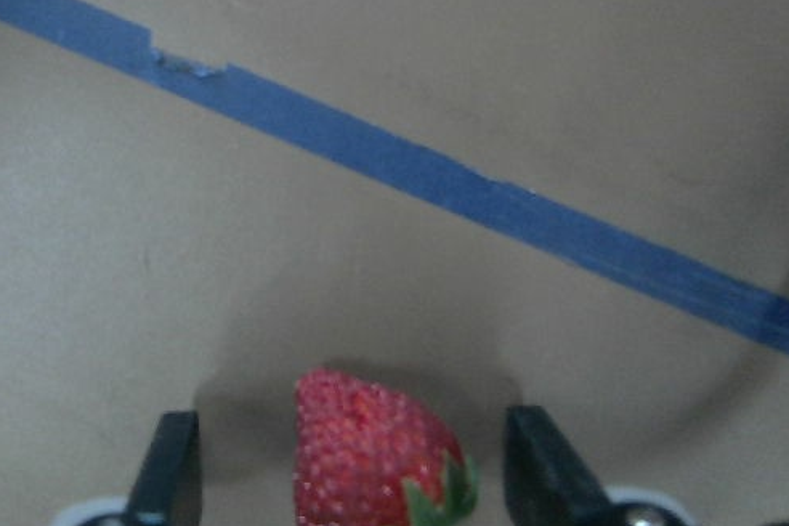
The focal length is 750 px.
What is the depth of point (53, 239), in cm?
15.2
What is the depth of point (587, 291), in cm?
14.7
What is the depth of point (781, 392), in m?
0.147
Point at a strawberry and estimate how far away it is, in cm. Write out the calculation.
Position in the image: (382, 480)
Endpoints: (297, 464), (472, 464)
Span in the image = 472 − 297 = 175 px
True span ≈ 3.1 cm
Depth = focal length × true span ÷ span in the image = 750 × 3.1 ÷ 175 = 13.3 cm
